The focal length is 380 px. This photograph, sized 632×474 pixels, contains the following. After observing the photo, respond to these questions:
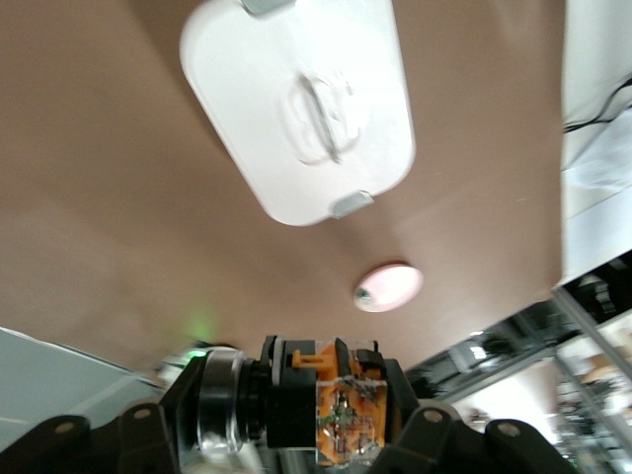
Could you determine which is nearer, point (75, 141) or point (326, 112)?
point (326, 112)

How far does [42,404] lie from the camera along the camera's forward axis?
0.973 m

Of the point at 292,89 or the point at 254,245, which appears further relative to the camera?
the point at 254,245

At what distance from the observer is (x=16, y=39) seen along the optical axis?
46.8 cm

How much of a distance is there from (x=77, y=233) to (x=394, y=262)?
700 mm

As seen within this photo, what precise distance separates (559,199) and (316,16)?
0.899m

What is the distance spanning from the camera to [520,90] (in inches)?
28.94

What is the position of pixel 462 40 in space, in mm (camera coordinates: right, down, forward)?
(239, -334, 633)

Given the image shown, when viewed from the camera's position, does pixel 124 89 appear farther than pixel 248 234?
No

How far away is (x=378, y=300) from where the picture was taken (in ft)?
3.503

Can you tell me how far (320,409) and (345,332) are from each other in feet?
3.455

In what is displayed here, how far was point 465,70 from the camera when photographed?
0.671 m

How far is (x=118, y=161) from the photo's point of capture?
23.80 inches

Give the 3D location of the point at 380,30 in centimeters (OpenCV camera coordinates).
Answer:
(7.0, -24.0, 43.2)

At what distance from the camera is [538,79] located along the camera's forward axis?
72.9 centimetres

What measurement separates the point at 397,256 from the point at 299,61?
638mm

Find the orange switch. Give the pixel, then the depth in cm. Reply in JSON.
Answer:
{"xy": [341, 407], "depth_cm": 12.5}

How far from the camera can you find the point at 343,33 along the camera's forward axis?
422mm
